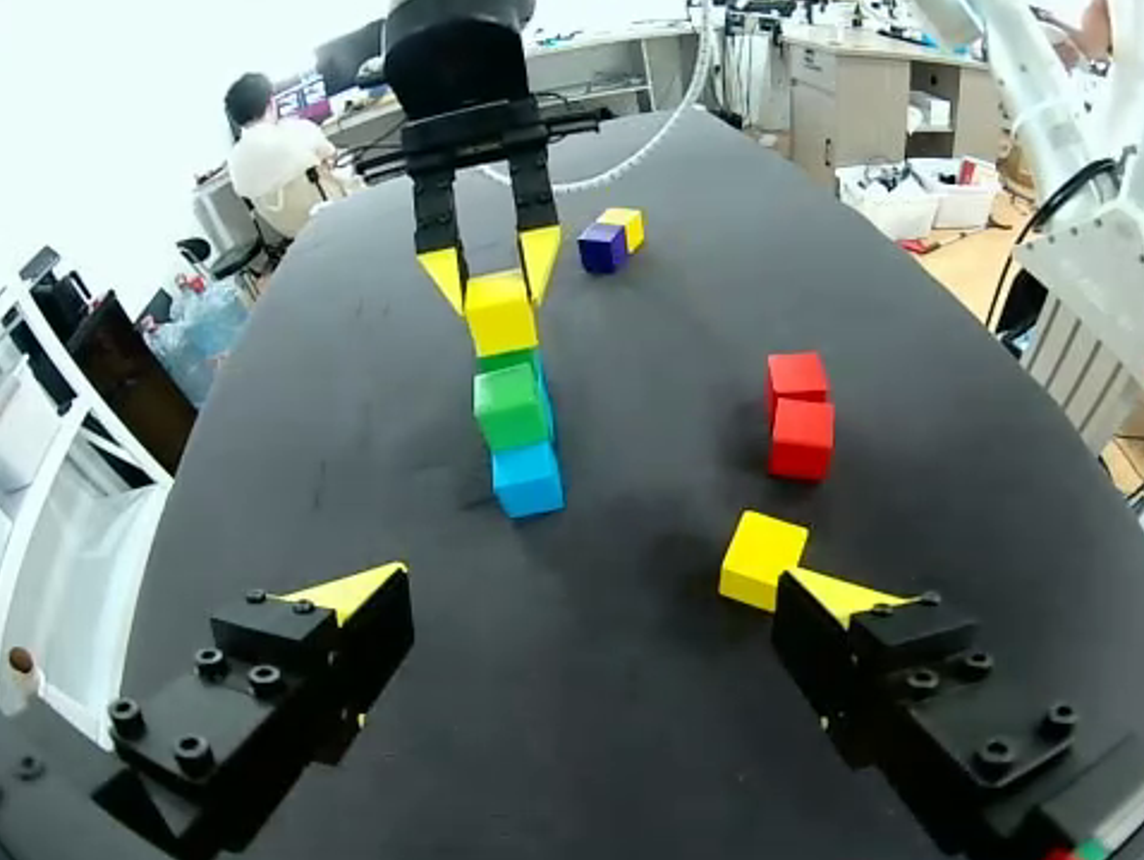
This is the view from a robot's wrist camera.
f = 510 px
How much distance separates the camera from the small red cube located at 802,425?
Options: 0.37 meters | 0.56 meters | 0.24 meters
0.24 meters

Can the hand, opened 0.075 meters, get around the green cube located at 506,396?
Options: Yes | No
Yes

How far does the camera sit from the green cube located at 506,396?
Options: 0.47 meters | 0.24 meters
0.24 meters

Say the depth of the purple cube located at 601,245.
Options: 0.19 meters | 0.40 meters
0.40 meters

Measure the straight-line distance from the small red cube located at 802,425 to the yellow cube located at 767,547.
Options: 0.13 meters | 0.07 meters | 0.25 meters
0.07 meters

